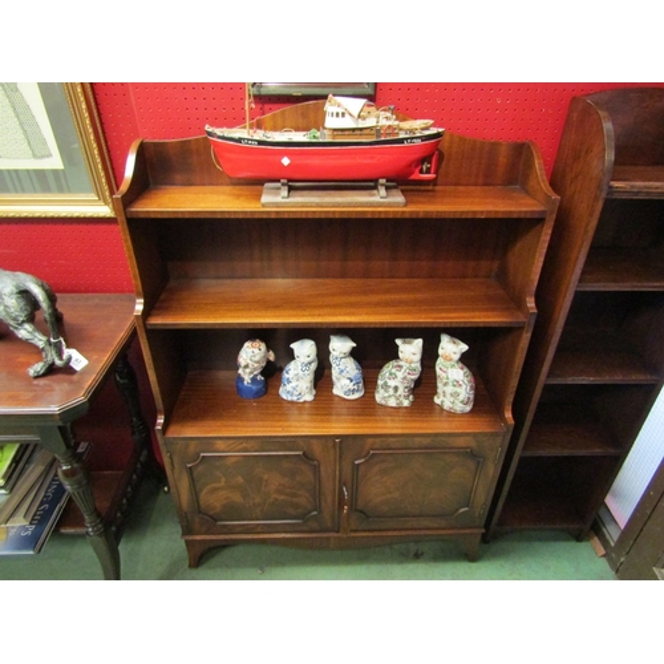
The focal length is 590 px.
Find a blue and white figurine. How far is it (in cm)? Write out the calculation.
Location: (344, 368)
Edge pixels: (337, 335), (351, 397)
Apparent size = √((351 − 337)² + (397 − 335)²) = 64 px
Physical size ≈ 15.1 cm
Depth = focal length × physical size ÷ apparent size = 590 × 15.1 ÷ 64 = 139.2 cm
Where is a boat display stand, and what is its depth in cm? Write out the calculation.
Location: (332, 194)
Edge pixels: (263, 194), (403, 194)
Apparent size = 403 − 263 = 140 px
Physical size ≈ 27.9 cm
Depth = focal length × physical size ÷ apparent size = 590 × 27.9 ÷ 140 = 117.6 cm
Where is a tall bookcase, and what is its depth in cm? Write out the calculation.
Location: (315, 298)
Edge pixels: (160, 405), (542, 258)
Apparent size = √((542 − 160)² + (405 − 258)²) = 409 px
Physical size ≈ 94.9 cm
Depth = focal length × physical size ÷ apparent size = 590 × 94.9 ÷ 409 = 136.9 cm
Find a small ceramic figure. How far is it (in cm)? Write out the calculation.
Location: (453, 377)
Edge pixels: (448, 335), (458, 412)
Apparent size = √((458 − 448)² + (412 − 335)²) = 78 px
Physical size ≈ 18.1 cm
Depth = focal length × physical size ÷ apparent size = 590 × 18.1 ÷ 78 = 136.9 cm
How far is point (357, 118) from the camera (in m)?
1.127
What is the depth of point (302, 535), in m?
1.543
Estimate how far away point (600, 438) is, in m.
1.518
